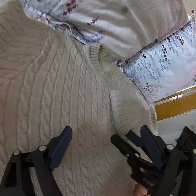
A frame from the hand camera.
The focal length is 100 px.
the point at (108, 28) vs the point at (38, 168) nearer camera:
point at (38, 168)
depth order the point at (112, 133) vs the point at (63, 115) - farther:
point at (112, 133)
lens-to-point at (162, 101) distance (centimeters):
156.8
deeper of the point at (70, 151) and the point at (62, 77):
point at (62, 77)
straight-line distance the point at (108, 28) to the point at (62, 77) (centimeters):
13.7
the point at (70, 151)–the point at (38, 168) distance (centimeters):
6.9
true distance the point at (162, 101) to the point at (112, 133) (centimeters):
177.5
